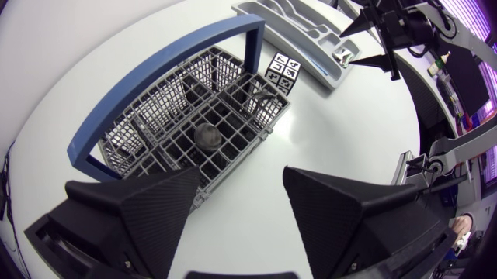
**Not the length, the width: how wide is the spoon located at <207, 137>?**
My estimate is 2.8 cm.

